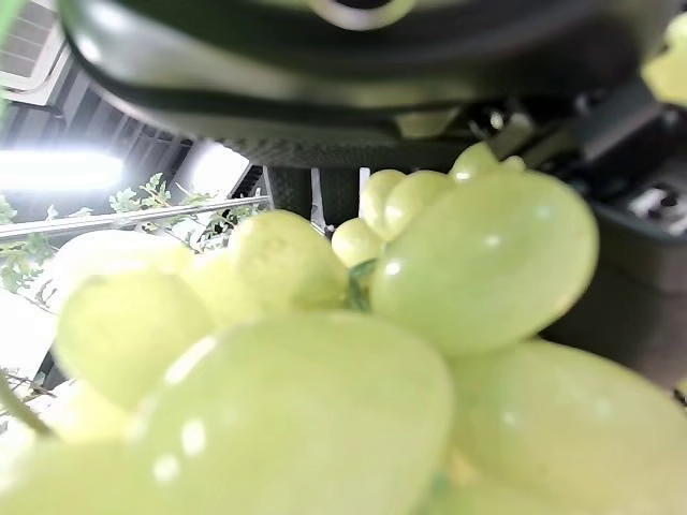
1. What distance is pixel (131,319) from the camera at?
49 millimeters.
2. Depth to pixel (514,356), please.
Approximately 50 millimeters.
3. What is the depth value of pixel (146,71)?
I'd say 46 millimeters.
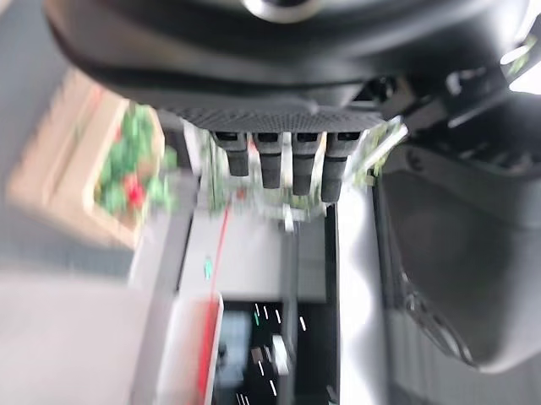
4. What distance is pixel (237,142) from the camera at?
127 millimeters.
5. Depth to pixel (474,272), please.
Approximately 73 millimeters.
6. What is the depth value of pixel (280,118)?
I'd say 69 millimeters.
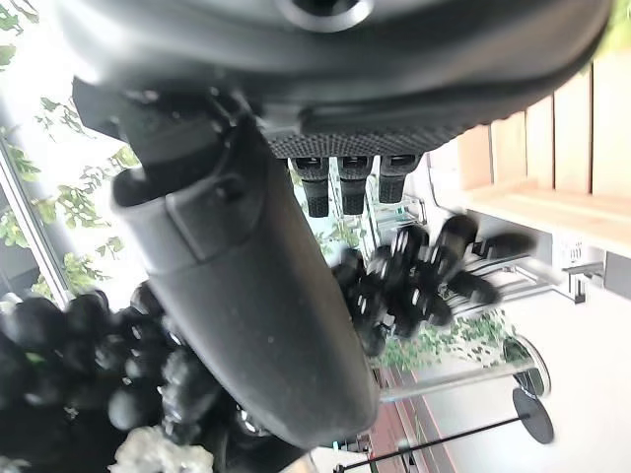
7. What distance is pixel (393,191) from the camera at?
160 millimeters.
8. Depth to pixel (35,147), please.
Approximately 938 millimeters.
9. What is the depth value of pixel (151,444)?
I'd say 134 millimeters.
